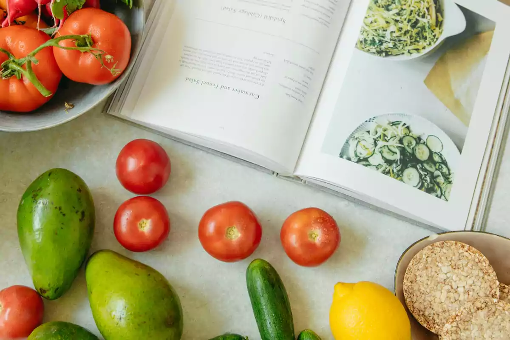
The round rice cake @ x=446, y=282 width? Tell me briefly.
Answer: The breadth of the round rice cake @ x=446, y=282 is about 9.2 cm.
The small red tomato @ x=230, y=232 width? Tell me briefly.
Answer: The breadth of the small red tomato @ x=230, y=232 is about 6.4 cm.
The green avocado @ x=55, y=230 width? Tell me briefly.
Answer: The breadth of the green avocado @ x=55, y=230 is about 7.3 cm.
